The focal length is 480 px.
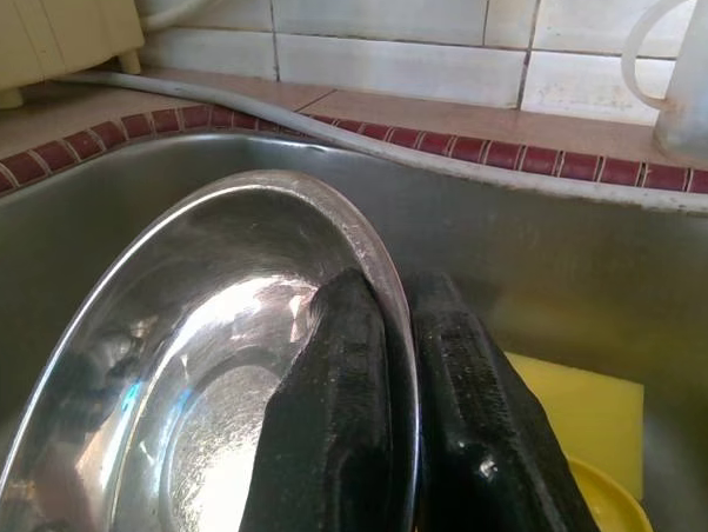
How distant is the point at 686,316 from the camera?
0.240m

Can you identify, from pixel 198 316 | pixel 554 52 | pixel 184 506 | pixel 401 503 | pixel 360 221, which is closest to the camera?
pixel 401 503

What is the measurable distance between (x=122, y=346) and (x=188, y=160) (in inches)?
7.16

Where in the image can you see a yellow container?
(582, 438)

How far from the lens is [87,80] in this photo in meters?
0.374

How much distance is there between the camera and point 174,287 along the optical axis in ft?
0.567

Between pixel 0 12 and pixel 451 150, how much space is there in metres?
0.289

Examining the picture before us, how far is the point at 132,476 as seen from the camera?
0.536ft

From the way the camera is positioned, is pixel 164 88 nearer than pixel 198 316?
No

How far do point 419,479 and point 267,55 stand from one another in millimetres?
382

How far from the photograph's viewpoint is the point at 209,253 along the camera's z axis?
164 mm

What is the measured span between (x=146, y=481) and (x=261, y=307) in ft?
0.236

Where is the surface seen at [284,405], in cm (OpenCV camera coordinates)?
(-0.9, 1.8, 6.2)

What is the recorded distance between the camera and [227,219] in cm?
15.2

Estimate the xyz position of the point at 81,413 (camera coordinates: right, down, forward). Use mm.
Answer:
(-99, 54, 169)

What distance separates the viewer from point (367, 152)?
0.278 meters

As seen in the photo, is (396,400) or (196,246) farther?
(196,246)

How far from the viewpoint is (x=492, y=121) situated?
300 millimetres
